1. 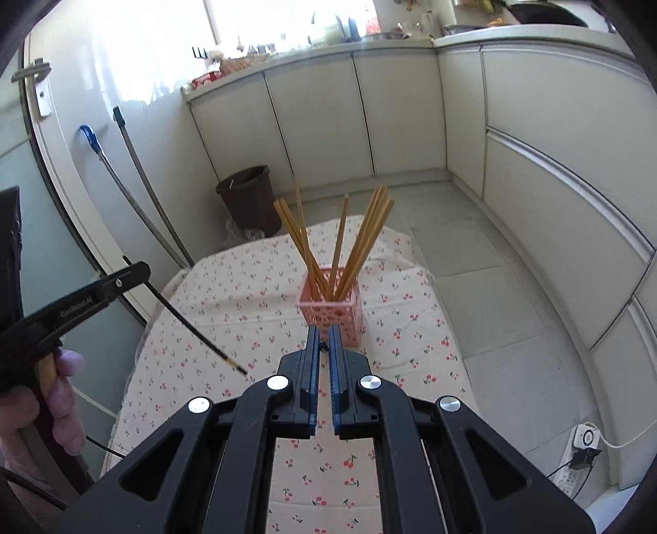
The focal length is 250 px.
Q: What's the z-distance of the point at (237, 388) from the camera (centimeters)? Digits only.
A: 35.1
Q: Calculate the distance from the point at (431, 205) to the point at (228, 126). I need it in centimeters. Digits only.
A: 104.4
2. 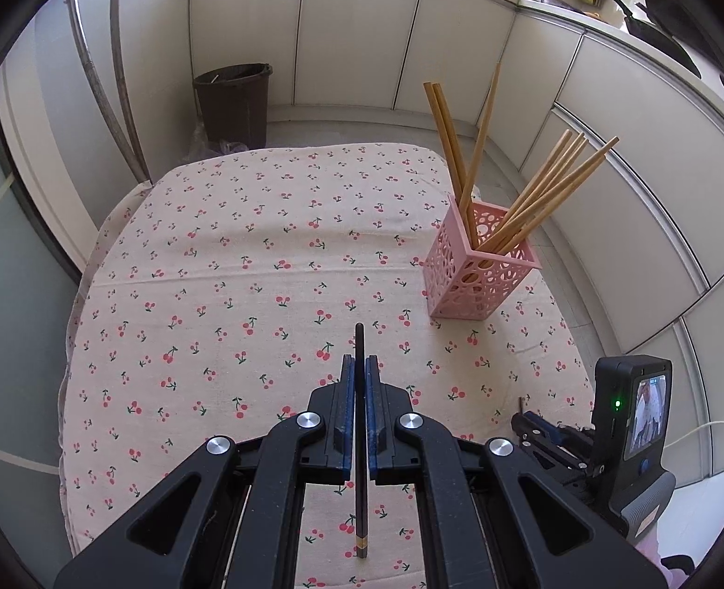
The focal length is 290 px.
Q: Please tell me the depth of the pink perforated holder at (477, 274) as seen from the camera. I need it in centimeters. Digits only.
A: 22.8
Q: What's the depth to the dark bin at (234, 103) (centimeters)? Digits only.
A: 64.1
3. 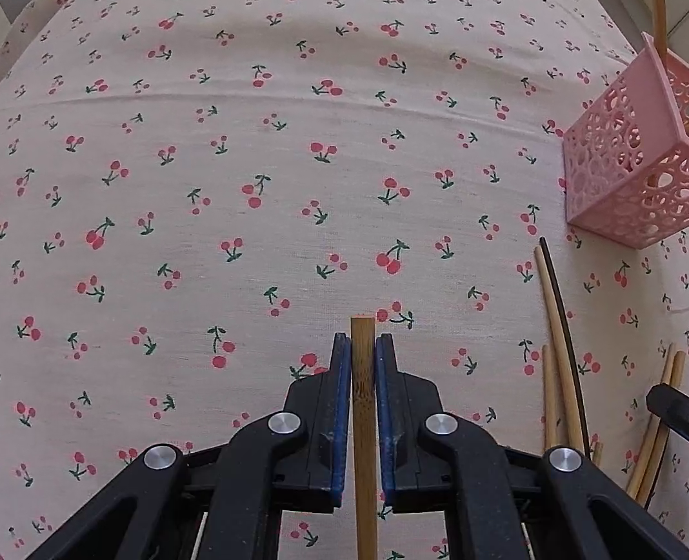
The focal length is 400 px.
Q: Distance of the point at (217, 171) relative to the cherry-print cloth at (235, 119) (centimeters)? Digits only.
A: 3.4
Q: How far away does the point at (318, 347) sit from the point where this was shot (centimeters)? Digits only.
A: 17.9
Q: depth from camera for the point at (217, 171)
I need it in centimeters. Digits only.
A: 19.3
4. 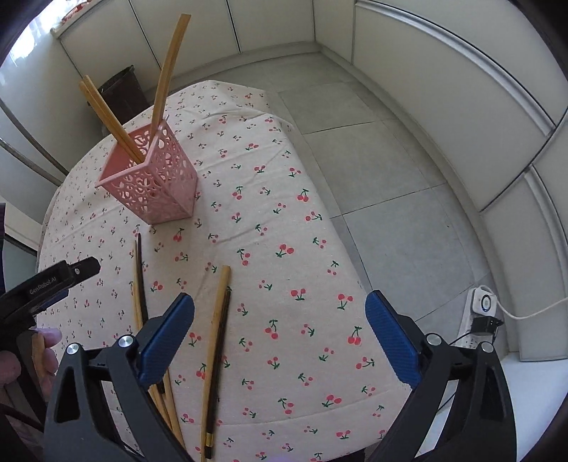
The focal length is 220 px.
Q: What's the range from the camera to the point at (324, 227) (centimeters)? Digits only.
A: 22.1
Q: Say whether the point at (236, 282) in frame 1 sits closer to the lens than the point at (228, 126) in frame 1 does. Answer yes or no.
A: Yes.
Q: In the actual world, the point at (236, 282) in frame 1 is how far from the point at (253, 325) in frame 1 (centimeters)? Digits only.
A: 13.6
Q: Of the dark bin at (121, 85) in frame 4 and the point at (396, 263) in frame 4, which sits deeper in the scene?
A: dark bin at (121, 85) in frame 4
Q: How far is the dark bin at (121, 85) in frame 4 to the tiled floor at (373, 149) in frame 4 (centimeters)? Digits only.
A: 98.2
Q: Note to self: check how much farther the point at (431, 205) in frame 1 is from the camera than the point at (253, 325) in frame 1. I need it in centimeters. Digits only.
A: 63.6
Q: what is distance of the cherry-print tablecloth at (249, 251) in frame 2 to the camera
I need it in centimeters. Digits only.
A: 30.2
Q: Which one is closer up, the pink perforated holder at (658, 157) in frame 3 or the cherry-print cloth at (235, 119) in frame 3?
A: pink perforated holder
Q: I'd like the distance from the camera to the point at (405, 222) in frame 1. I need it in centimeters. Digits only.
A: 102.4
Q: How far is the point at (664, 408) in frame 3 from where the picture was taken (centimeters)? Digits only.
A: 16.4
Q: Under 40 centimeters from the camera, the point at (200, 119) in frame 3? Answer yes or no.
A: Yes.
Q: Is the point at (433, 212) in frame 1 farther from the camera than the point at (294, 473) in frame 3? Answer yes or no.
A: Yes.
